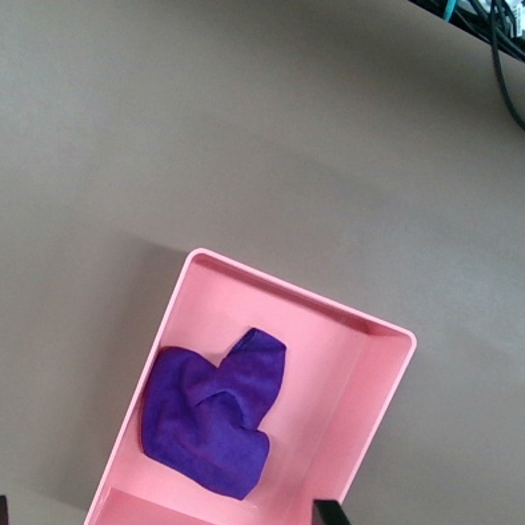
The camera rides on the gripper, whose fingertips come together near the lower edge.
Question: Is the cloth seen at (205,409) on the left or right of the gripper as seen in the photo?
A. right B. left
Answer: A

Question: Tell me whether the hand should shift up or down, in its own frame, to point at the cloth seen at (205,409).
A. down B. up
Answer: A

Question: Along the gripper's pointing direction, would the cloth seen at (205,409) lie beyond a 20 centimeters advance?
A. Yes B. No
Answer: A

